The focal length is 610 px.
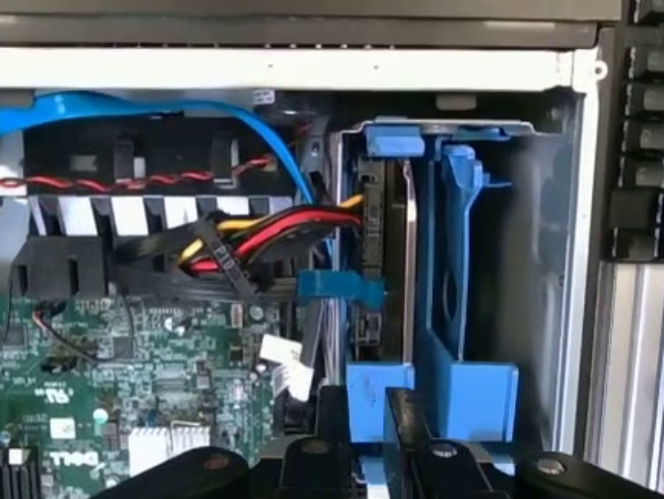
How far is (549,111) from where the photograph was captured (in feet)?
0.597

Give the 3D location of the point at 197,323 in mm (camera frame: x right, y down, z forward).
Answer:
(-74, 40, 330)

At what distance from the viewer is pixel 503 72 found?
16.5 cm

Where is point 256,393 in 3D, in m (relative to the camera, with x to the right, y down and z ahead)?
(-0.042, 0.081, 0.339)

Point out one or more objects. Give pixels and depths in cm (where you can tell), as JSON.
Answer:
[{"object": "blue cable", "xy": [77, 106]}, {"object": "disk", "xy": [394, 249], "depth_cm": 19.2}]

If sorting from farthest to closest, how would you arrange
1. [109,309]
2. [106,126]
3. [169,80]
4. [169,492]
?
[109,309], [106,126], [169,80], [169,492]

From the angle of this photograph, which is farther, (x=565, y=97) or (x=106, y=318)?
(x=106, y=318)

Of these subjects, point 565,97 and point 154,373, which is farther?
point 154,373

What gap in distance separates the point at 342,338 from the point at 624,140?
212 millimetres

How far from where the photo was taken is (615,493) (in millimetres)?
94

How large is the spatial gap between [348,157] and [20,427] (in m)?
0.264

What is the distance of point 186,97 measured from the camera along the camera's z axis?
18.7 cm

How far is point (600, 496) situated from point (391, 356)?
10.6cm

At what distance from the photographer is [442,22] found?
0.162 m

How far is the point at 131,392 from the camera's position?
1.100 ft

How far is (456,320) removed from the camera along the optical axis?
22.5cm

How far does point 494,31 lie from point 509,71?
0.012m

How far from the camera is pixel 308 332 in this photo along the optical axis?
267 mm
